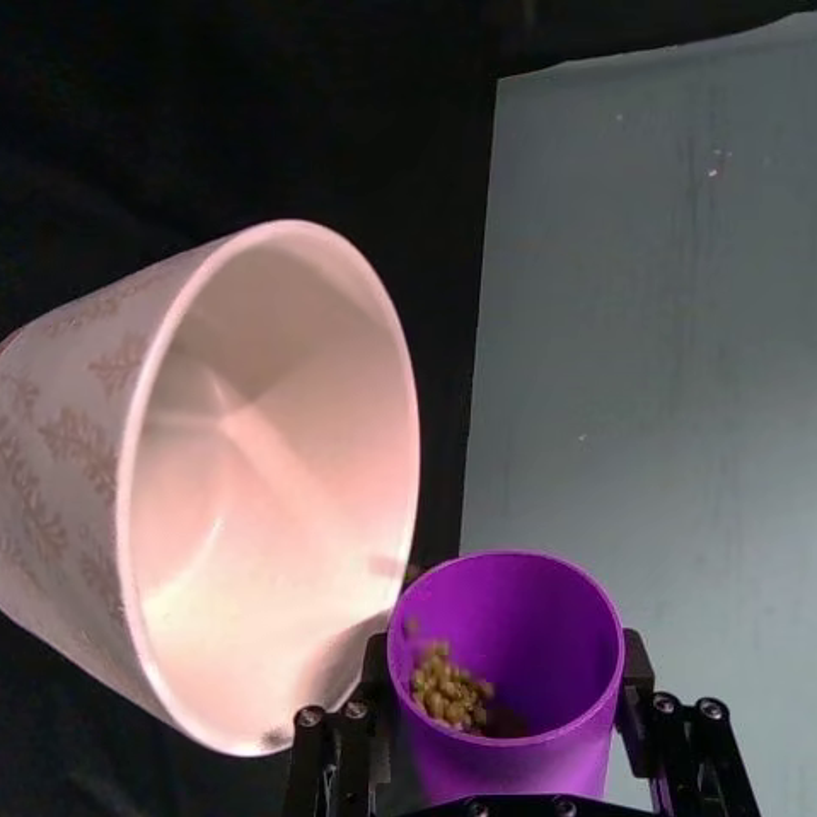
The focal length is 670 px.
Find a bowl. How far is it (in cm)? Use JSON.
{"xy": [256, 480], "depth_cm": 24.1}
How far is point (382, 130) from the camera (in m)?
0.37
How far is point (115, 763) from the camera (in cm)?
21.5
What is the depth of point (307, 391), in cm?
23.4
